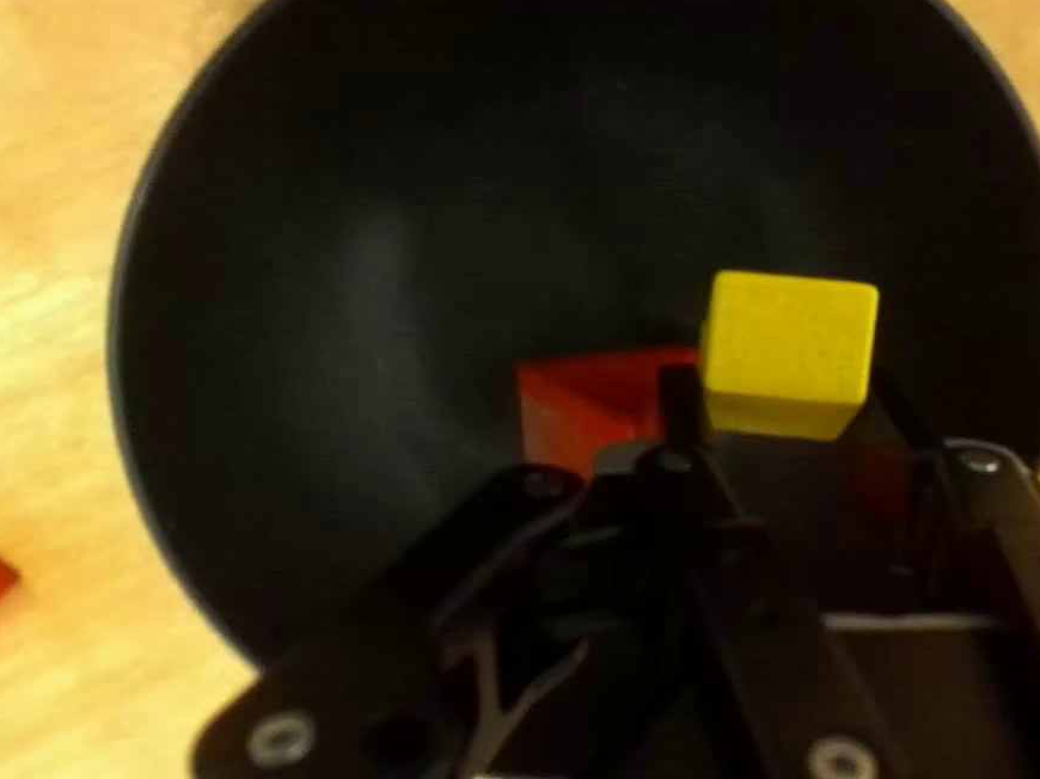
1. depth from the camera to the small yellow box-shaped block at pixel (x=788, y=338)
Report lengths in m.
0.156 m.
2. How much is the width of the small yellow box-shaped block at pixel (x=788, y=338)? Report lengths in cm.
3.0 cm.
